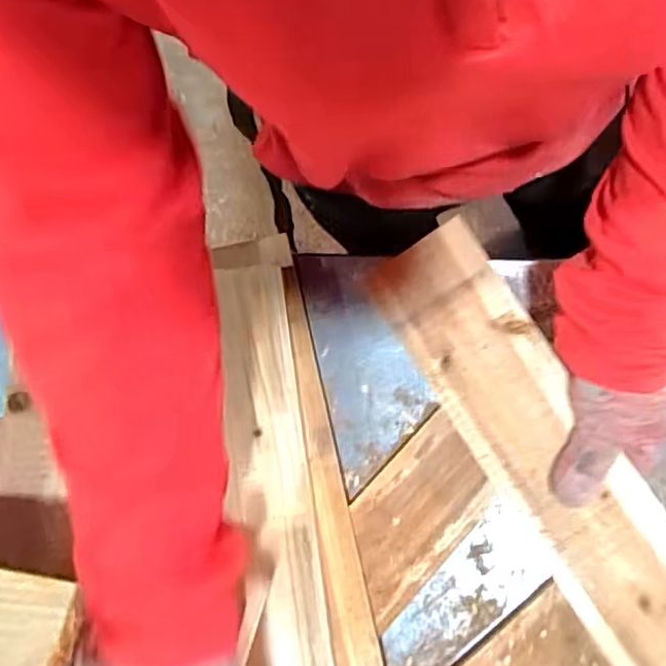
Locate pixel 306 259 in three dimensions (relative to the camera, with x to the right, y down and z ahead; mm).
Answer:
(-15, -59, 543)

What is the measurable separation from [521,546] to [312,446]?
6.70 inches

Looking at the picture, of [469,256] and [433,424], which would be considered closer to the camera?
[469,256]

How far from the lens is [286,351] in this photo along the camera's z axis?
19.78 inches

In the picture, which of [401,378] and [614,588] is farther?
[401,378]

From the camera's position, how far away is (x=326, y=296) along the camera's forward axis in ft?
1.769

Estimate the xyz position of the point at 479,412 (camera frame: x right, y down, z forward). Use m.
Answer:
(0.097, 0.051, 0.414)

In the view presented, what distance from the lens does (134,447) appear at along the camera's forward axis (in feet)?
1.116

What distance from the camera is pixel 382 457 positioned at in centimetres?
50.9

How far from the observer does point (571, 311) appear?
0.377 m

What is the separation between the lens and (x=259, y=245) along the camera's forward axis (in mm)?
542

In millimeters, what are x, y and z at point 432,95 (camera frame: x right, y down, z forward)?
(38, -86, 235)

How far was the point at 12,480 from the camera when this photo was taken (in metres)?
0.500

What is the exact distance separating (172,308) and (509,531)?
0.969 feet

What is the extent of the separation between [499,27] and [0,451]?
0.447 meters

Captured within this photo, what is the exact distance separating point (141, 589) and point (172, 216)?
177 mm

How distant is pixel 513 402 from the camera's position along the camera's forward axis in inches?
16.08

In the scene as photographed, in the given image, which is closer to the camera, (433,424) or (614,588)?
(614,588)

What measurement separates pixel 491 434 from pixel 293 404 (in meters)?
0.151

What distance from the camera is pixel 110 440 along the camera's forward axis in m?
0.338

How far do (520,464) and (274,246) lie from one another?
0.868ft
